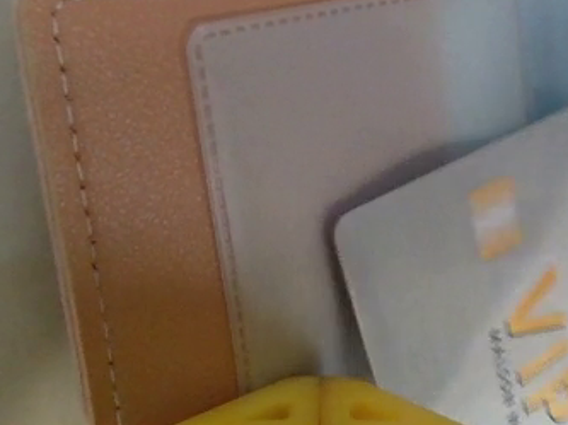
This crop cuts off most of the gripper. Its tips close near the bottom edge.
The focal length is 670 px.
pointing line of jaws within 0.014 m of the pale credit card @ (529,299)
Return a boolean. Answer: False
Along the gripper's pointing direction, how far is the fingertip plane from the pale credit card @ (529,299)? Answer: ~0.6 in
